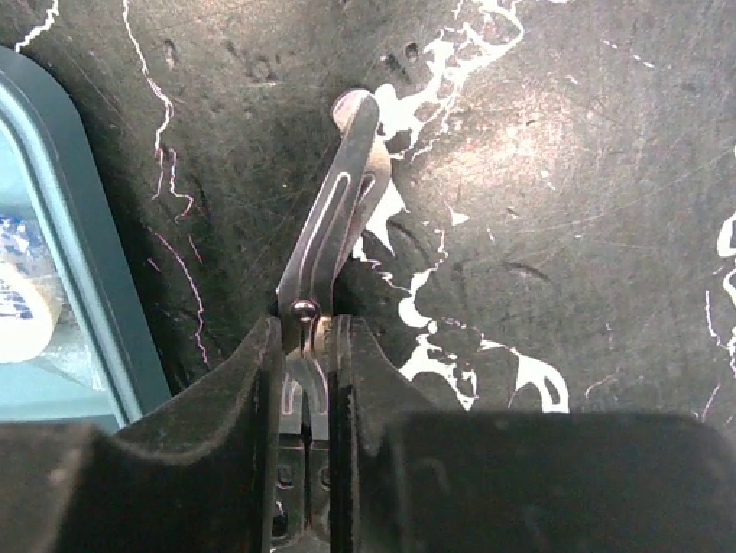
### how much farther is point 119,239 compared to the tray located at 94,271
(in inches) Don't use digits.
one inch

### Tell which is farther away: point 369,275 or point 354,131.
point 369,275

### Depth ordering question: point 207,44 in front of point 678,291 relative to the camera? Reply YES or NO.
YES

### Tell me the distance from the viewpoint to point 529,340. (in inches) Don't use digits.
six inches

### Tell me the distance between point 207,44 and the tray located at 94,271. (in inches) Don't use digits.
two inches

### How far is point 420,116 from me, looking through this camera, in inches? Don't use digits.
five inches

